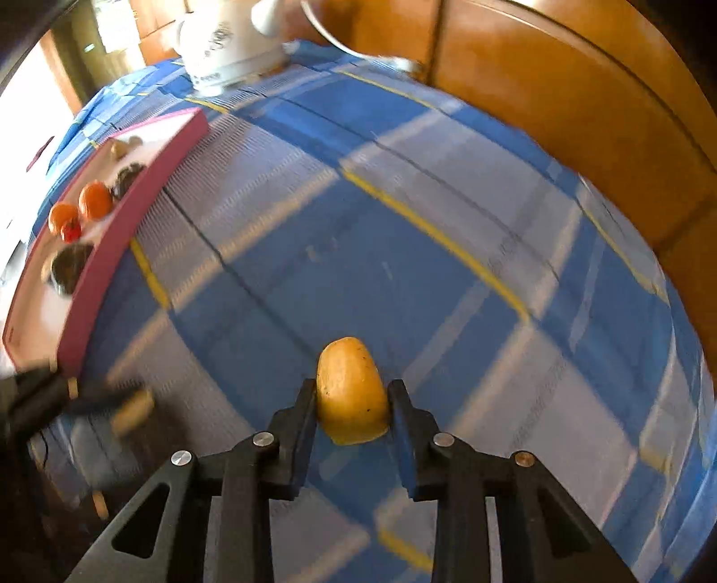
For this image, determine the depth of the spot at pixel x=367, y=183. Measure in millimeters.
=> approx. 185 mm
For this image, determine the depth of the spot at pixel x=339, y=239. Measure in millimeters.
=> approx. 168 mm
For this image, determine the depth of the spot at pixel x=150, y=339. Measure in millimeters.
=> approx. 140 mm
